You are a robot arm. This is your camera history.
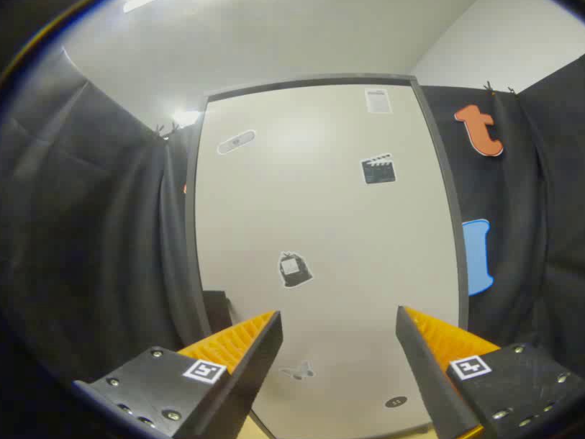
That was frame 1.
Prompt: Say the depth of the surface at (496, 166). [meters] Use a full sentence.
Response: The picture puts the surface at (496, 166) at a depth of 0.524 meters.

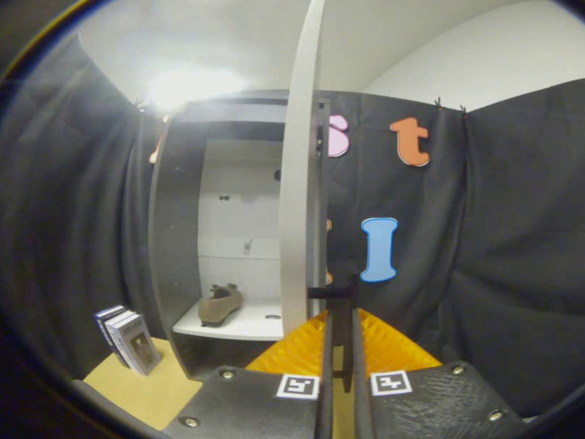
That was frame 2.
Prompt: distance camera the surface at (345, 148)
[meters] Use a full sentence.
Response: The camera sees the surface at (345, 148) at a depth of 0.801 meters.

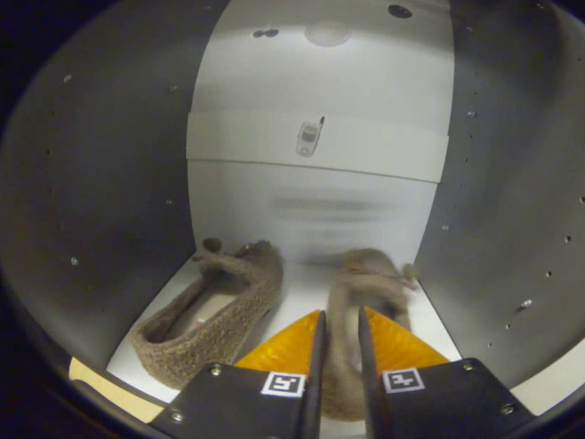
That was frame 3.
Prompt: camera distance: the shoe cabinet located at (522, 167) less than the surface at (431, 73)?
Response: Yes.

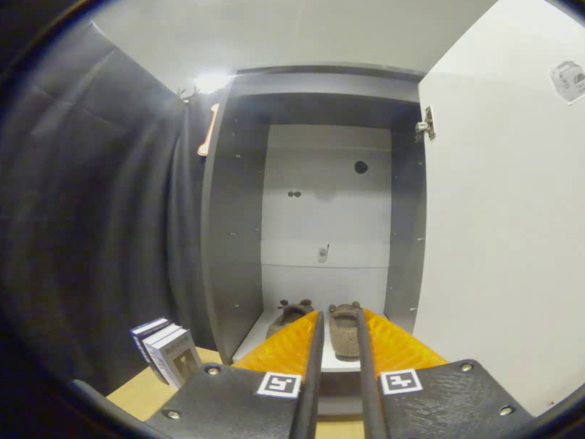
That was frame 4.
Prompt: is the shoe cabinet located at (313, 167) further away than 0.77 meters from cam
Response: No.

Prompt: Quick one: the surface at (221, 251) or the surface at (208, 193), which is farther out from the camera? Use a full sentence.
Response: Of the surface at (208, 193) and the surface at (221, 251), the one farther from the camera is the surface at (221, 251).

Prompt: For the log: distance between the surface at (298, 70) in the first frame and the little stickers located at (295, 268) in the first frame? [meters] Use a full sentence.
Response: The surface at (298, 70) in the first frame and the little stickers located at (295, 268) in the first frame sit about 1.792 meters from each other.

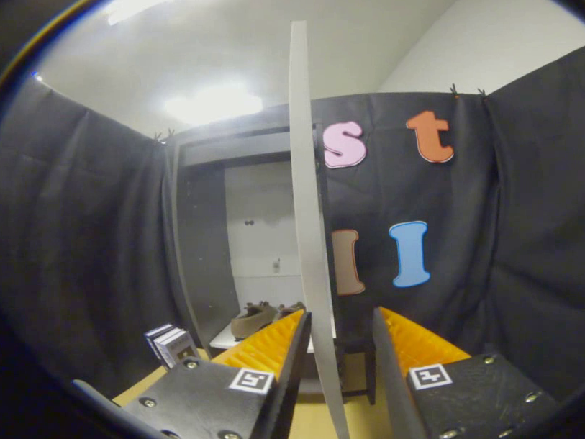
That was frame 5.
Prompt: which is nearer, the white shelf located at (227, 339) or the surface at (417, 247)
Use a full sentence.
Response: Of the white shelf located at (227, 339) and the surface at (417, 247), nearest the camera position is the white shelf located at (227, 339).

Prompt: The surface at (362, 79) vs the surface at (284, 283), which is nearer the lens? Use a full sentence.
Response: Of the surface at (362, 79) and the surface at (284, 283), nearest the camera position is the surface at (284, 283).

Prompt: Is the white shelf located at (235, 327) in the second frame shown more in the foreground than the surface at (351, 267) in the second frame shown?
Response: Yes.

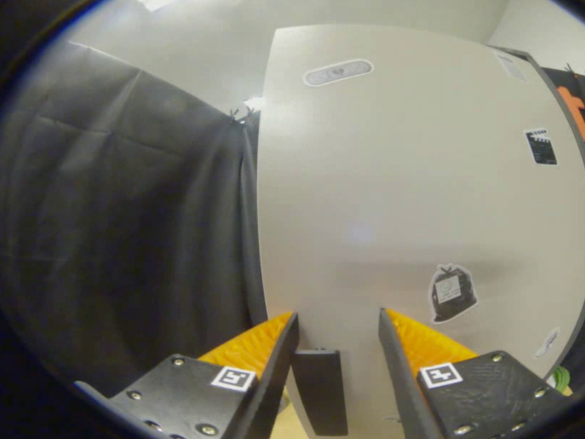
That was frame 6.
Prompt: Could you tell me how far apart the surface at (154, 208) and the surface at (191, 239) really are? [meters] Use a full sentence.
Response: The 3D distance between the surface at (154, 208) and the surface at (191, 239) comes to 0.180 meters.

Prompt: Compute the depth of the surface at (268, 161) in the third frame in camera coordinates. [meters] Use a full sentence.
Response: The surface at (268, 161) in the third frame lies at roughly 0.280 meters from the camera.

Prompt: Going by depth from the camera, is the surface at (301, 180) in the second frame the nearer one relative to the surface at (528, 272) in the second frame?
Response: Yes.

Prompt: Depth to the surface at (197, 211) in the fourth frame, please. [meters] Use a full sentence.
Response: The depth of the surface at (197, 211) in the fourth frame is 0.846 meters.

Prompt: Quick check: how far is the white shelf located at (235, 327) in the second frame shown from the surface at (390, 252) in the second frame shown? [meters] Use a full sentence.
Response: Between the white shelf located at (235, 327) in the second frame shown and the surface at (390, 252) in the second frame shown, the distance is 0.576 meters.

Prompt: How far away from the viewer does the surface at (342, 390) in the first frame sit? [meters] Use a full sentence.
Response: The camera's distance to the surface at (342, 390) in the first frame comes out to 0.238 meters.

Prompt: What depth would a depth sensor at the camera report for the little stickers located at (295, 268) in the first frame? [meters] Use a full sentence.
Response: Relative to the camera, the little stickers located at (295, 268) in the first frame sits at a depth of 0.270 meters.

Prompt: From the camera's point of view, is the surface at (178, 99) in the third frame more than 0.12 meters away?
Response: Yes.

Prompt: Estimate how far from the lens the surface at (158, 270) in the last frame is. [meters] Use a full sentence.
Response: Seen from the camera, the surface at (158, 270) in the last frame lies at a depth of 0.586 meters.

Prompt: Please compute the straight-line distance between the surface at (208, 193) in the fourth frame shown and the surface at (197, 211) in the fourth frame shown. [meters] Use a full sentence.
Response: The Euclidean distance from the surface at (208, 193) in the fourth frame shown to the surface at (197, 211) in the fourth frame shown measures 0.580 meters.

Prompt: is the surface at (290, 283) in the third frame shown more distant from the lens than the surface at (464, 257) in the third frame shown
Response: Yes.

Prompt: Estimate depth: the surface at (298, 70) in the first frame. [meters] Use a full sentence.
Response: The depth of the surface at (298, 70) in the first frame is 1.448 meters.

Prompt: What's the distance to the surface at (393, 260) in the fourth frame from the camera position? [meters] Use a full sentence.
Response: The z-distance from the camera to the surface at (393, 260) in the fourth frame is 0.543 meters.

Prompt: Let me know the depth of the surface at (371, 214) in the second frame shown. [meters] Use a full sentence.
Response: The surface at (371, 214) in the second frame shown has a depth from the camera of 0.782 meters.

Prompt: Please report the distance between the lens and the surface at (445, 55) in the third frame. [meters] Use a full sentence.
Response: The surface at (445, 55) in the third frame has a depth from the camera of 0.185 meters.

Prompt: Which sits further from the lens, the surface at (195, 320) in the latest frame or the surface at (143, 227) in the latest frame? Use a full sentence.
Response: Of the surface at (143, 227) in the latest frame and the surface at (195, 320) in the latest frame, the camera is farther from the surface at (195, 320) in the latest frame.

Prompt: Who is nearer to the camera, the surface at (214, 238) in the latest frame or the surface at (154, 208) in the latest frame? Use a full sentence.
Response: Between the surface at (214, 238) in the latest frame and the surface at (154, 208) in the latest frame, the one more in the foreground is the surface at (154, 208) in the latest frame.

